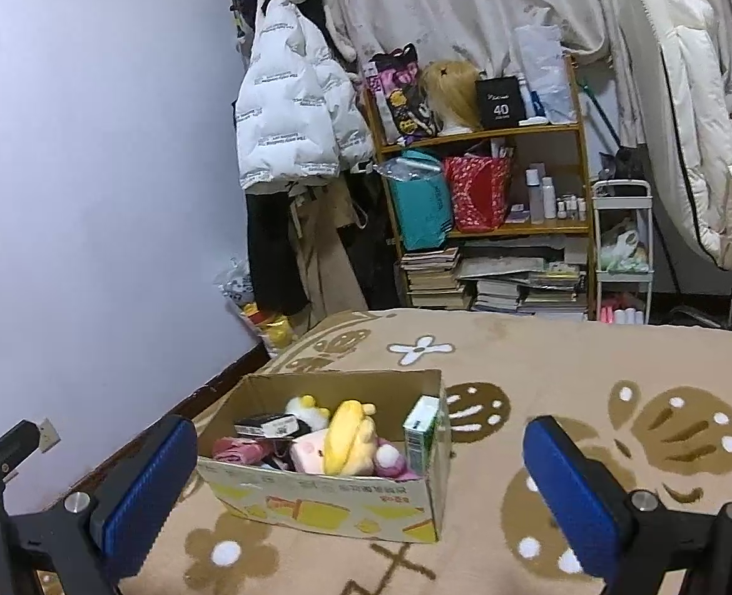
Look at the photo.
Depth of the yellow plush toy seen at column 347, row 437 from the viewer?
a) 21.6 cm
b) 14.8 cm
c) 31.3 cm
Answer: c)
Of the cardboard box seen at column 325, row 508 and the black tissue pack seen at column 267, row 425, which one is farther from the camera?
a) the cardboard box
b) the black tissue pack
Answer: b)
What's the depth to the spot at pixel column 505, row 572?
a) 26.4 cm
b) 43.7 cm
Answer: a)
Which has the larger distance to the camera, the spot at pixel column 54, row 216 or the spot at pixel column 497, row 47?
a) the spot at pixel column 54, row 216
b) the spot at pixel column 497, row 47
Answer: b)
From this vantage point, how far off is the green tissue pack seen at column 420, row 437?
a) 70.0 cm
b) 36.0 cm
c) 136.0 cm
Answer: b)
Am I right that the spot at pixel column 538, row 35 is closer to the camera than the spot at pixel column 547, row 296, or not?
a) Yes
b) No
Answer: a)
